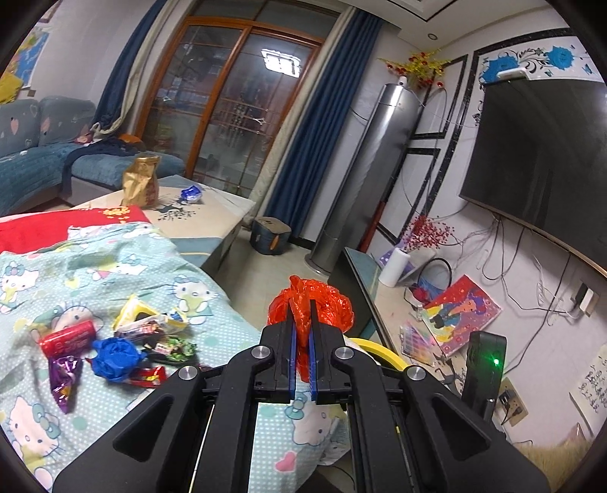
Guess how far the spot at pixel [241, 236] is from the lens. Give it in feet. Answer in JSON.
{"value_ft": 6.9}
Estimate the camera's range to the spot at pixel [274, 425]. Give it in feet. Answer in JSON.
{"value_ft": 0.7}
Is the spot at pixel [288, 382] more remote from the camera than the spot at pixel [466, 121]? Answer in JSON.
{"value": false}
Do you think the spot at pixel [346, 259] or the spot at pixel [221, 126] is closer to the camera? Answer in JSON.
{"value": "spot at pixel [346, 259]"}
Range to the spot at pixel [261, 208] in feet? Answer in JSON.
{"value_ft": 7.1}
